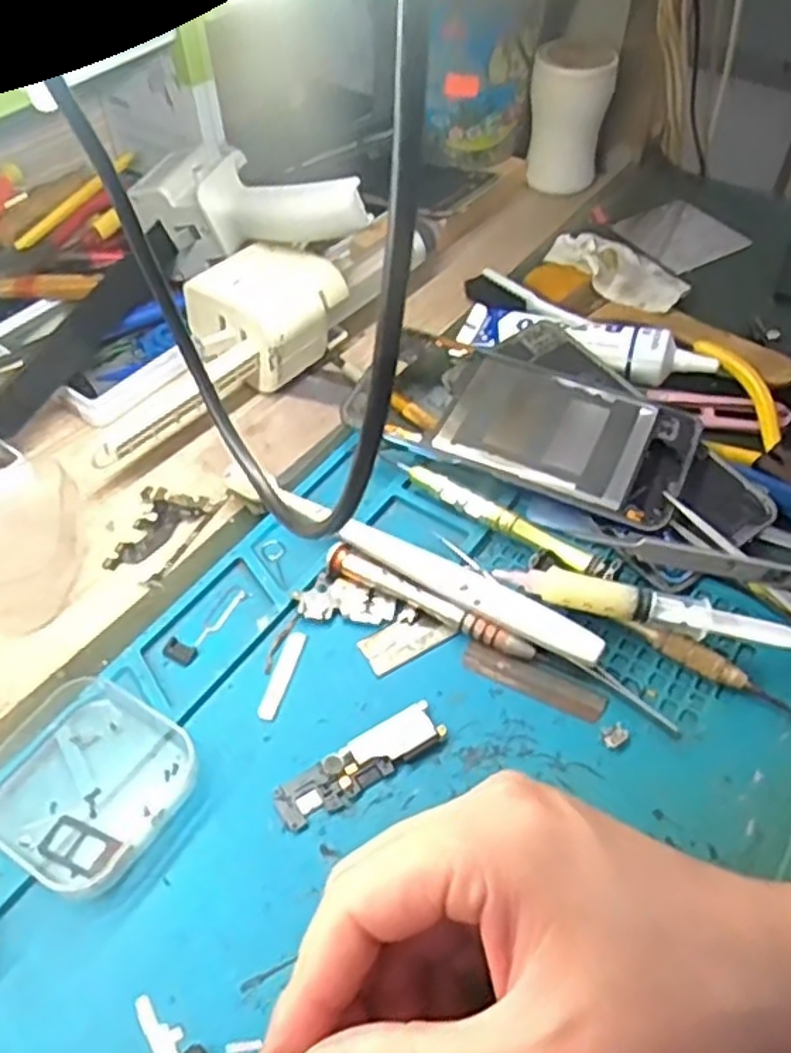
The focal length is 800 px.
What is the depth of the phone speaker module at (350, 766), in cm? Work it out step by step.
Opposite edges: (280, 819), (433, 719)
Physical span ≈ 6.6 cm
Span in the image = √((433 − 280)² + (819 − 719)²) = 183 px
Depth = focal length × physical span ÷ span in the image = 800 × 6.6 ÷ 183 = 28.9 cm
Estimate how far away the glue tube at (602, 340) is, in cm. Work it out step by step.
Opposite edges: (459, 329), (719, 367)
Physical span ≈ 14.2 cm
Span in the image = √((719 − 459)² + (367 − 329)²) = 263 px
Depth = focal length × physical span ÷ span in the image = 800 × 14.2 ÷ 263 = 43.2 cm
